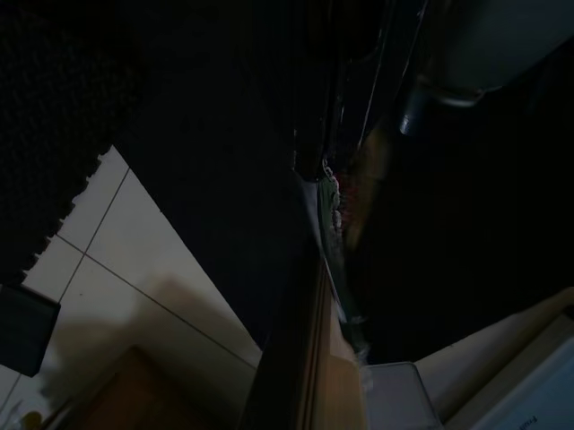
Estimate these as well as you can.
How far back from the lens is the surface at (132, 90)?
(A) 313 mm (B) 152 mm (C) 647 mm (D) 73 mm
C
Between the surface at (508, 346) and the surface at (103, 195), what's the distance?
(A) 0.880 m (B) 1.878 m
A
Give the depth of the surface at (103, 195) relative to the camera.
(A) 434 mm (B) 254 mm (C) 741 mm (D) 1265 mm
C
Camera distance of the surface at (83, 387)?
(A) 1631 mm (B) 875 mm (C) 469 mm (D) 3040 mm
B
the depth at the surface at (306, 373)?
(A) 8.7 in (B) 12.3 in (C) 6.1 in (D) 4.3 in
B
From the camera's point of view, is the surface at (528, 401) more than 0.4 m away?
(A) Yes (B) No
A
